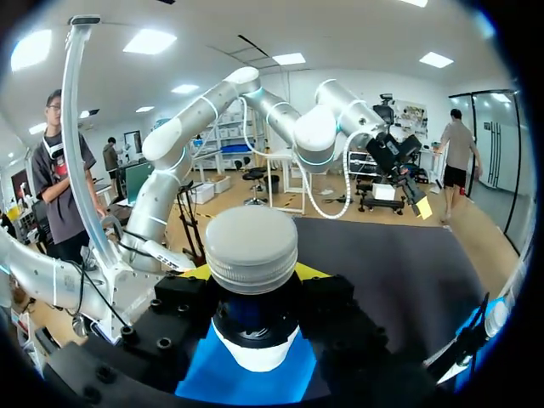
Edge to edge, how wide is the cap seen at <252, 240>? Looks like 4.0 centimetres.
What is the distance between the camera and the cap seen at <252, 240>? Its depth is about 7.6 centimetres.
